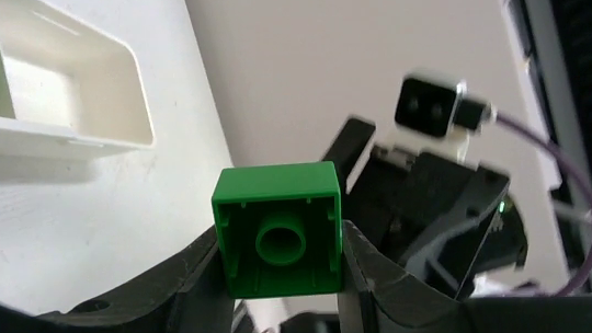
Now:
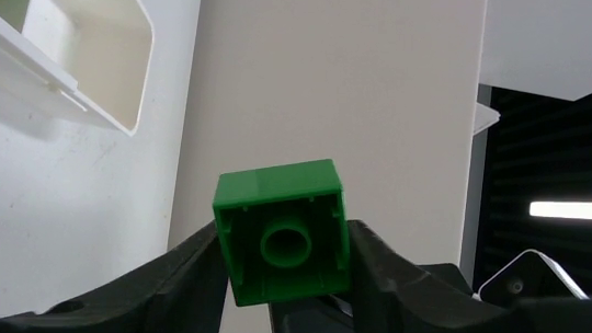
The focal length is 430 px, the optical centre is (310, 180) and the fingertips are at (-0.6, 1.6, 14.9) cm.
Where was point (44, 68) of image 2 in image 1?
[44, 133]
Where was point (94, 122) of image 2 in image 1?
[119, 150]
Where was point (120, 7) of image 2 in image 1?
[92, 45]
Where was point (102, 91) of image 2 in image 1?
[115, 121]
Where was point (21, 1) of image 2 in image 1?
[3, 89]
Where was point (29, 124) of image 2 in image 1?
[71, 174]
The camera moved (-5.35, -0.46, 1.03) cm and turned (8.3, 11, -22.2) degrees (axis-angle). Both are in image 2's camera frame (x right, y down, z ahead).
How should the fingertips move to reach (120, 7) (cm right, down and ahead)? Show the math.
In image 1: (92, 45)
Lens distortion: small
Corrected for the turn = (92, 45) rotated by (-8.3, -11, 22.2) degrees = (56, 7)
Shift in x = 56 - 120 = -64 px
Pixels from centre = 56 - 310 = -254 px
Depth = (focal length * move right - pixels from centre * move ahead) / shift = (430 * (-5.35) - (-254) * 1.03) / (-64) = (-2300.5 - (-261.62)) / (-64) = -2038.88 / (-64) = 31.9 cm
Right of the camera ≈ -14.3 cm
Down from the camera ≈ -13.0 cm
Offset = (right, down, depth) - fingertips = (-14.3, -13.0, 31.9) - (-0.6, 1.6, 14.9) = (-13.7, -14.6, 17.0) cm
If I closed now, would that point be between the fingertips? no
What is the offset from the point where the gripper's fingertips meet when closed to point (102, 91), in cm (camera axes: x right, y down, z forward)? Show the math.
In image 1: (115, 121)
Lens distortion: small
Corrected for the turn = (115, 121) rotated by (-8.3, -11, 22.2) degrees = (42, 88)
Shift in x = 42 - 102 = -60 px
Pixels from centre = 42 - 310 = -268 px
Depth = (focal length * move right - pixels from centre * move ahead) / shift = (430 * (-5.35) - (-268) * 1.03) / (-60) = (-2300.5 - (-276.04)) / (-60) = -2024.46 / (-60) = 33.7 cm
Right of the camera = (x - centre x) * depth / focal length = (102 - 310) * 33.7 / 430 = -16.3 cm
Down from the camera = (y - centre y) * depth / focal length = (91 - 180) * 33.7 / 430 = -7.0 cm
Offset = (right, down, depth) - fingertips = (-16.3, -7.0, 33.7) - (-0.6, 1.6, 14.9) = (-15.7, -8.6, 18.8) cm
If I closed now, would that point be between the fingertips? no
